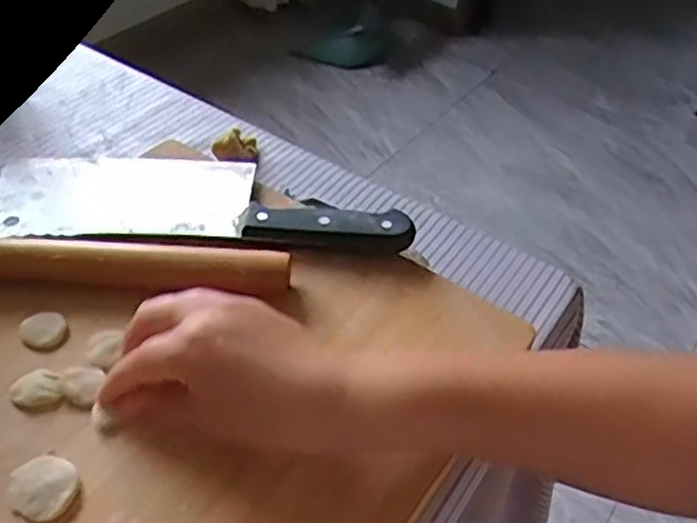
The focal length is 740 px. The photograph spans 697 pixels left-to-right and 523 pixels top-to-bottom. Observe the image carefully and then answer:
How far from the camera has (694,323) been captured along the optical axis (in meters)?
1.564

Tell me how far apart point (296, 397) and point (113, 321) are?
149 mm

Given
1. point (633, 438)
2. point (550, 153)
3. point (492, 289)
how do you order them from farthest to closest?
point (550, 153) > point (492, 289) > point (633, 438)

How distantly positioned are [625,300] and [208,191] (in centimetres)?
126.8

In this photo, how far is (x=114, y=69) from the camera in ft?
2.227

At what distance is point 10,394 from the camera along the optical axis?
0.397 m

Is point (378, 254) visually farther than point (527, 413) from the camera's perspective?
Yes

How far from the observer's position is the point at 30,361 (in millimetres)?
414

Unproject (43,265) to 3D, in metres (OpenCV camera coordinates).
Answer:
(-0.179, 0.003, 0.445)

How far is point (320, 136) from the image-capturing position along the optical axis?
2001mm

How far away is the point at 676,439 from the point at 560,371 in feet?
0.193

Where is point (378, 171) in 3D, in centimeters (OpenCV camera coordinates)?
(7.5, -22.6, 186.3)

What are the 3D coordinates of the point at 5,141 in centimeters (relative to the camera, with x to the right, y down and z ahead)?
(-26.7, -9.3, 59.0)

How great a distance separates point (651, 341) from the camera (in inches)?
59.04

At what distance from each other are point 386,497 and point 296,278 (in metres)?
0.165

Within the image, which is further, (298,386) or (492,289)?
(492,289)

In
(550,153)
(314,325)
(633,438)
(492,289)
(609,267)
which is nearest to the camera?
(633,438)

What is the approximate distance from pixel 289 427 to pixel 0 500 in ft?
0.462

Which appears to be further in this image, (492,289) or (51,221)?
(492,289)

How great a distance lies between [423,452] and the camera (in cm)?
34.8

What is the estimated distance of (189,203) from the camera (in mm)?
506

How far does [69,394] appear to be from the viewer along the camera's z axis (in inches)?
15.58

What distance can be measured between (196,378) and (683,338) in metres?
1.416
